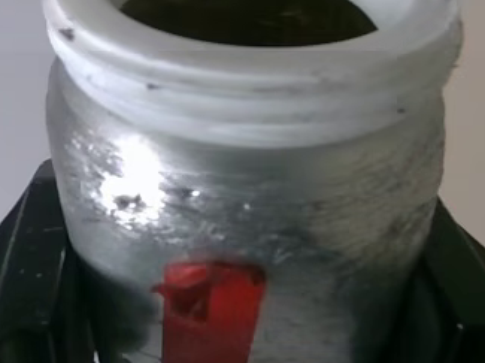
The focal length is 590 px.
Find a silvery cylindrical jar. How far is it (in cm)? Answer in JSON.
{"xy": [282, 162], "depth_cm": 5.4}
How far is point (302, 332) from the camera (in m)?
0.064
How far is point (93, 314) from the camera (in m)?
0.073
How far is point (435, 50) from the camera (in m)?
0.054
